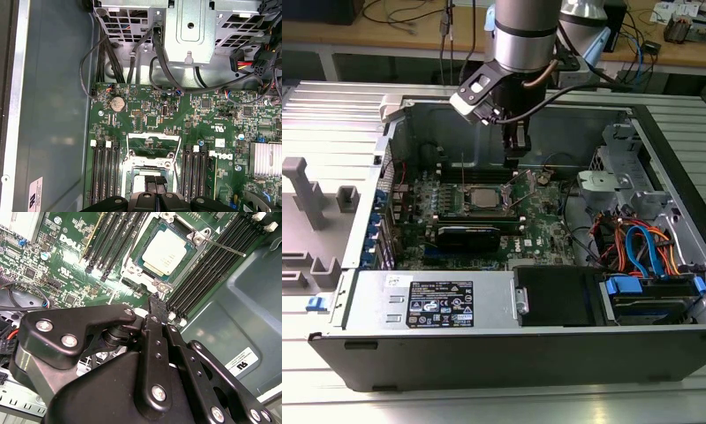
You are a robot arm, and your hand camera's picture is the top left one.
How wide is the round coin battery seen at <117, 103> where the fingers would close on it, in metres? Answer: 0.019
